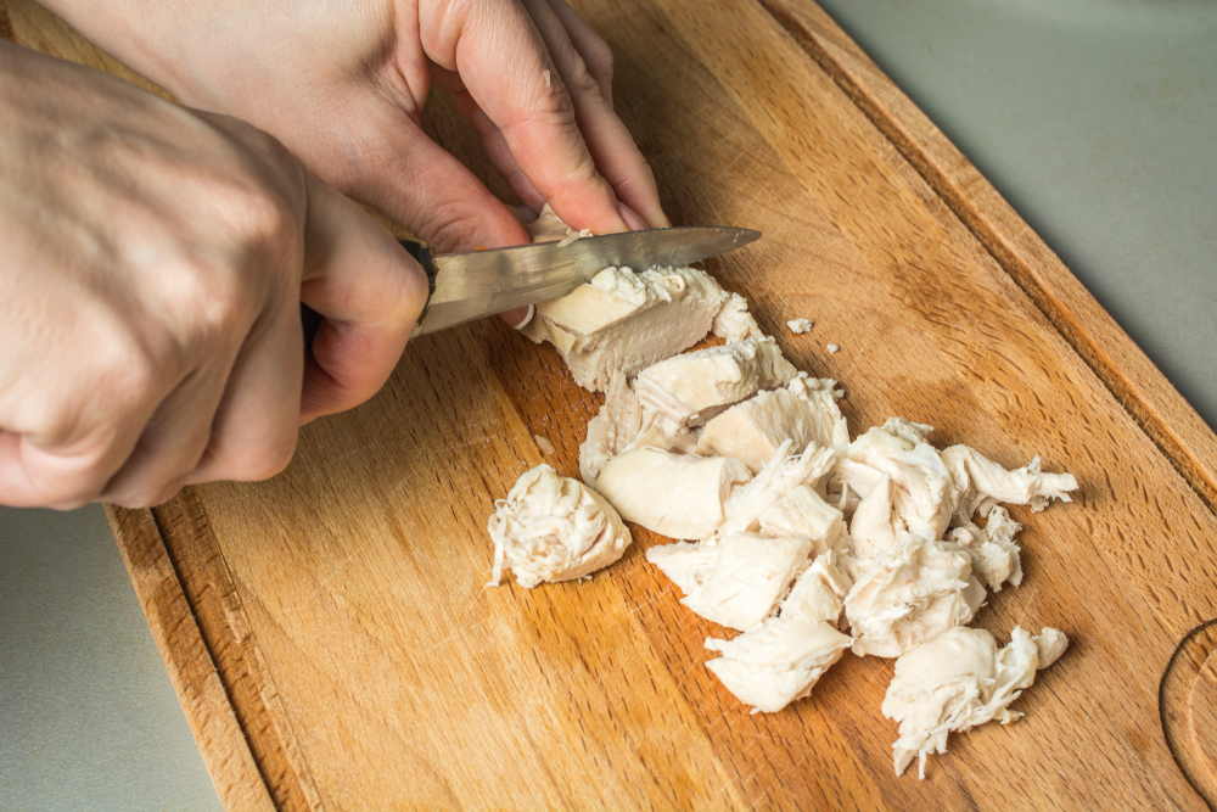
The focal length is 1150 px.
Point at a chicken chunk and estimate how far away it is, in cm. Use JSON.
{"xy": [627, 319], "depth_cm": 32.4}
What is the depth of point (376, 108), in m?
0.318
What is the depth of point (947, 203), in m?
0.375
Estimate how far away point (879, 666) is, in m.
0.295
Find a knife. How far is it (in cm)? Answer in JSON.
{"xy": [551, 268], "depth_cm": 31.5}
